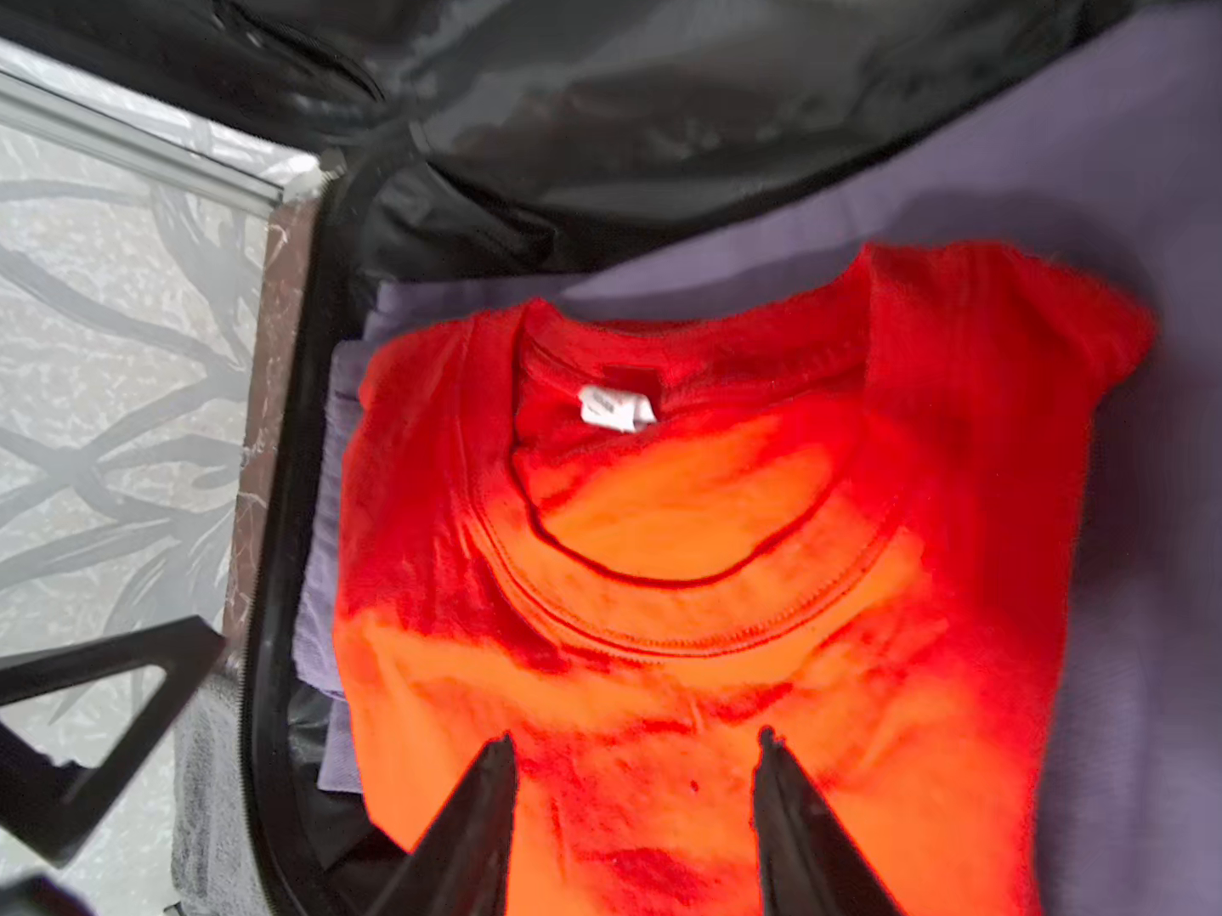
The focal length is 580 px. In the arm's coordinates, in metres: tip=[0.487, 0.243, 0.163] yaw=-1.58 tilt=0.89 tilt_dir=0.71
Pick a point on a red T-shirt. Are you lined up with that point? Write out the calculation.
Red T-shirt: at (713, 676)
Where the gripper would land, going straight down: (799, 678)
Offset right in the picture ≈ -0.027 m
Offset up in the picture ≈ -0.004 m
Picture right, in the arm's axes = (cos(yaw), sin(yaw)) = (cos(-1.58), sin(-1.58)) = (-0.009, -1.000)
Picture up, in the arm's axes = (-sin(yaw), cos(yaw)) = (1.000, -0.009)
Move = offset right × picture right + offset up × picture up = -0.027 × (-0.009, -1.000) + (-0.004) × (1.000, -0.009) = (-0.004, 0.027) m
New position = tip + move = (0.487, 0.243) + (-0.004, 0.027) = (0.483, 0.270) m
Length of the move = √((-0.004)² + 0.027²) = 0.027 m
Lined up (within 0.02 m)? 0.027 ≥ 0.02, so no
